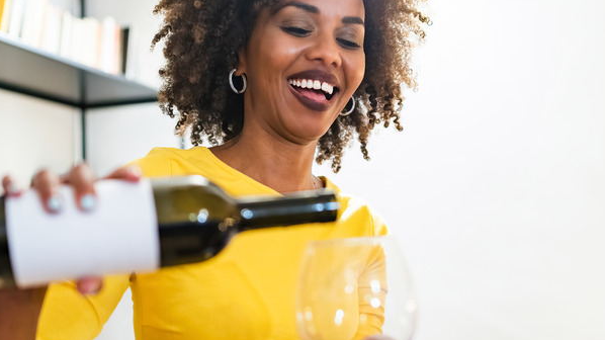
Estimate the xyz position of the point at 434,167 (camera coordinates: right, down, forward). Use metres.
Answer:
(0.53, -0.01, 2.67)

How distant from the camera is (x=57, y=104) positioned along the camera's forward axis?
116 inches

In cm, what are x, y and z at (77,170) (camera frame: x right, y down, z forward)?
(-21, 0, 61)

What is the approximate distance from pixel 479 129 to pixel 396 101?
0.93 m

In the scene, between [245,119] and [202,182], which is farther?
[245,119]

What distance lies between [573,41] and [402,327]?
7.26 feet

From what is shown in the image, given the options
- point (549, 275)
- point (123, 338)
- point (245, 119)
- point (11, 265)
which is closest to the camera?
point (11, 265)

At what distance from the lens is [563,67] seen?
2.57 metres

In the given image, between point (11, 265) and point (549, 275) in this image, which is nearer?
point (11, 265)

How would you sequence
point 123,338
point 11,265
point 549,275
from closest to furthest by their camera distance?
1. point 11,265
2. point 549,275
3. point 123,338

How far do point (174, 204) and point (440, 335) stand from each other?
2.15 m

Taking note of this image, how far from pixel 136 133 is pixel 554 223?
6.11ft

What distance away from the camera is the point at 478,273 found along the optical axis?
259cm

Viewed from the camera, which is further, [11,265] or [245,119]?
[245,119]

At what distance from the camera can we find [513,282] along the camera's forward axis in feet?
8.35

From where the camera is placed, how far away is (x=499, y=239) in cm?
257

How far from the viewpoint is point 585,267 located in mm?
2476

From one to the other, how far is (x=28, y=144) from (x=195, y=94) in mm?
1509

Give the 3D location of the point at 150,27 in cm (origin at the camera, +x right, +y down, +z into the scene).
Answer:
(-71, -67, 309)

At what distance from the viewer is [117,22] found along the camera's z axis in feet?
10.3

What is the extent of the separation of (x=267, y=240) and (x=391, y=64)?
0.62 m

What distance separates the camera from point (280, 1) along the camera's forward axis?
1349 mm

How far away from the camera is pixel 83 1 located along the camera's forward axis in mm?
3190
